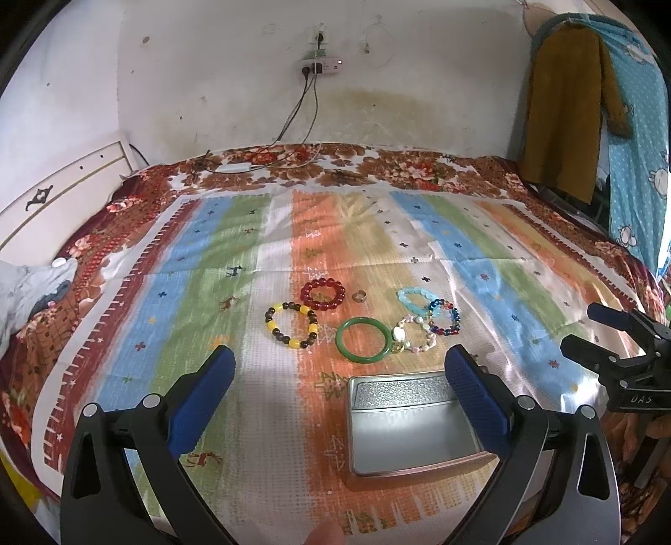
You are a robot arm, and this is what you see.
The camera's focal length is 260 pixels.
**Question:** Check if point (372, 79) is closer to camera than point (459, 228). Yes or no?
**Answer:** No

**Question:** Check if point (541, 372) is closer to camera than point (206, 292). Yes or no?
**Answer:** Yes

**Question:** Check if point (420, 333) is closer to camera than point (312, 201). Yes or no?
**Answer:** Yes

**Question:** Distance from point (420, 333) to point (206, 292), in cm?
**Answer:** 34.3 centimeters

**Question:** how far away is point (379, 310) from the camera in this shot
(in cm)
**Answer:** 38.4 centimeters

